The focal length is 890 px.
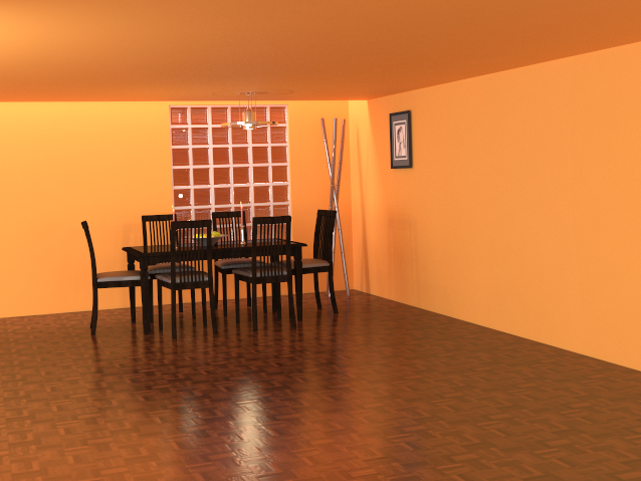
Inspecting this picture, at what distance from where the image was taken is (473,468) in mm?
3300

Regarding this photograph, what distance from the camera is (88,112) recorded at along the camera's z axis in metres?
7.35

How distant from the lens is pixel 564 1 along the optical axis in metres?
3.37

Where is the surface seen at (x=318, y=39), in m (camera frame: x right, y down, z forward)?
(-0.01, -0.93, 4.11)

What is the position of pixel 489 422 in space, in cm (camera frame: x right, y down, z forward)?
(73, 78, 388)

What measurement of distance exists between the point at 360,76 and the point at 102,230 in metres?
2.84

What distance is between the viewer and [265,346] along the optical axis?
568 cm

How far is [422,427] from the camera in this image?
3836 millimetres

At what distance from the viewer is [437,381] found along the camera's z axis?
465cm

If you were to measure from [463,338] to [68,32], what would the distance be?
10.7 feet

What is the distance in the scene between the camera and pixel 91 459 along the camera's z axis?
3516 millimetres

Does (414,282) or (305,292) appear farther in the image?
(305,292)

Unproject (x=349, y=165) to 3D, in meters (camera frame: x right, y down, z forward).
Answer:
(0.26, -0.70, 8.22)

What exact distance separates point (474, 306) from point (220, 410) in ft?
8.62

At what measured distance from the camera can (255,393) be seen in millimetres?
4501

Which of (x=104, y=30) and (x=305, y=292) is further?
(x=305, y=292)

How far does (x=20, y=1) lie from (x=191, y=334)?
11.6ft

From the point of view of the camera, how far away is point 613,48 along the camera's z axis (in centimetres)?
478

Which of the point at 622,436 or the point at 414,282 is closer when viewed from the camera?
the point at 622,436

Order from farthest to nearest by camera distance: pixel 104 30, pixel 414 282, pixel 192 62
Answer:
pixel 414 282
pixel 192 62
pixel 104 30

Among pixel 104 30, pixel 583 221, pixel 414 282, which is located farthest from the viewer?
pixel 414 282

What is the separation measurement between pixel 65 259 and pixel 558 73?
4254 mm

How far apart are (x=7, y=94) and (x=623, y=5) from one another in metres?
4.31
